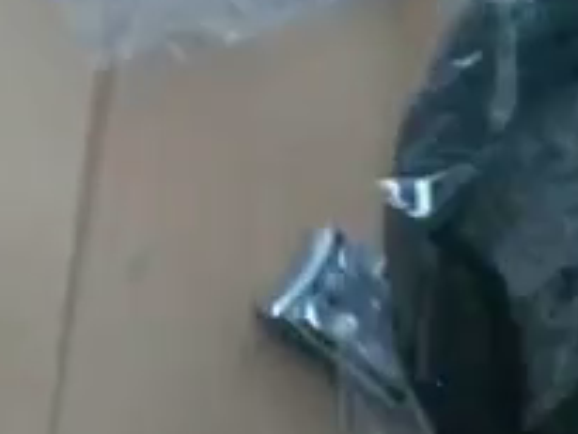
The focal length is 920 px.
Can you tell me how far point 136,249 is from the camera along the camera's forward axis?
119 mm

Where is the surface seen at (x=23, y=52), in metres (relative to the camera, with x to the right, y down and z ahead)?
(-0.035, -0.022, 0.129)

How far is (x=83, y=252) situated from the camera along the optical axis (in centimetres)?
11.6

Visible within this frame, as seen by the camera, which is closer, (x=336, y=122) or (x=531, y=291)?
(x=531, y=291)

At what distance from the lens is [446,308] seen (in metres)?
0.11

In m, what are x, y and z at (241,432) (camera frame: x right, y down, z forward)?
(-0.006, 0.026, 0.110)

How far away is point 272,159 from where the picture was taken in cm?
13.2

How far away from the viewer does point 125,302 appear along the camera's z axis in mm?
114

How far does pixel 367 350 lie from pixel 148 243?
31mm

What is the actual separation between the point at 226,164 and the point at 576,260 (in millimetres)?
49

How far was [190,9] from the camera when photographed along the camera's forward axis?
141mm

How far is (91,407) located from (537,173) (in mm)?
61

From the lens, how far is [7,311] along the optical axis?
0.11 meters

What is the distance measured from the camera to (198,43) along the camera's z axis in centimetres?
13.8

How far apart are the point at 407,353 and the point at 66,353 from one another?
4.1 cm

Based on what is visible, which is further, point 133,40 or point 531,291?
point 133,40

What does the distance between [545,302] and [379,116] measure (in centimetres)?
4.5

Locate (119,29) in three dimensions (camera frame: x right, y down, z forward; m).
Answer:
(-0.023, -0.026, 0.135)

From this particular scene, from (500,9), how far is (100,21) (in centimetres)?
5.5

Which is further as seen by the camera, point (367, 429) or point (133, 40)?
point (133, 40)

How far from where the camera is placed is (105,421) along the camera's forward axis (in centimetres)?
10.6
